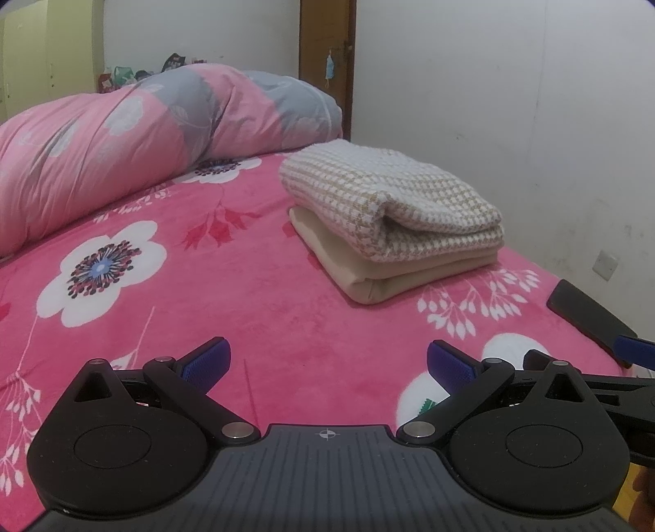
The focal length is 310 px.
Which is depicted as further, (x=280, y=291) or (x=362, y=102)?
(x=362, y=102)

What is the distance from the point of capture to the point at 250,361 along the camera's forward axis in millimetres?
272

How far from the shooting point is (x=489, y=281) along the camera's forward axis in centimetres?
36.0

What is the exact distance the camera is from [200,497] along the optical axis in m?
0.039

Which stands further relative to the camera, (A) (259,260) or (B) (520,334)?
(A) (259,260)

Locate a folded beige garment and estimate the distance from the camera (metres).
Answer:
[393, 270], 0.322 metres

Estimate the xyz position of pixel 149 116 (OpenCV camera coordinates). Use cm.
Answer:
(-37.5, -32.1, 50.2)

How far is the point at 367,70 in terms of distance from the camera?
4.966 ft

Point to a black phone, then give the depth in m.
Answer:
(590, 315), 0.289 m

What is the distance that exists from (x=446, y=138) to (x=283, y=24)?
5.851 feet

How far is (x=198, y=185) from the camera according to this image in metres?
0.606

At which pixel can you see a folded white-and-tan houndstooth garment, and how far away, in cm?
(389, 197), 26.9 cm

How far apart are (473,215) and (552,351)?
18.7 cm

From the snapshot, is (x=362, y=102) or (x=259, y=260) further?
(x=362, y=102)

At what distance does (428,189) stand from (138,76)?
225.5cm

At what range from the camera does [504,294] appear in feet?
1.122

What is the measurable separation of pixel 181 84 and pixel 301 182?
45.9 cm

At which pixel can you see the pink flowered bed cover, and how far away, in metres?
(246,262), 0.403 metres

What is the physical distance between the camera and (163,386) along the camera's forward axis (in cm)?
7.5

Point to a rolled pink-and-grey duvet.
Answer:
[123, 139]

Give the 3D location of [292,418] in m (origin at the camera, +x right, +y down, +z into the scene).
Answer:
(-0.029, 0.120, 0.226)

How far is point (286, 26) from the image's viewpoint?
1.895 meters
